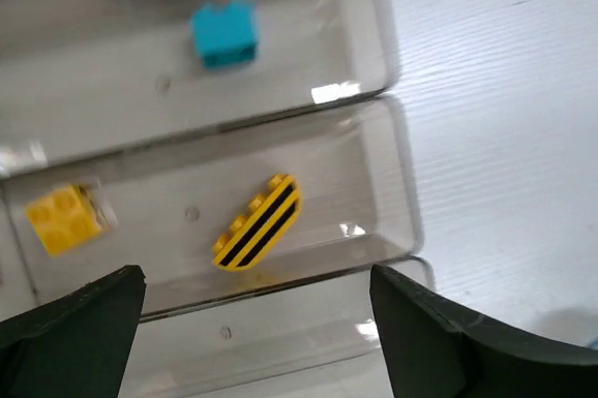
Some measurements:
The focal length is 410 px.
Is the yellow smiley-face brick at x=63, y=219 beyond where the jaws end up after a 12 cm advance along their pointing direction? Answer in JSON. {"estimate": false}
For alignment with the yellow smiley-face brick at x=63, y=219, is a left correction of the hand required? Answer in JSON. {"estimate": true}
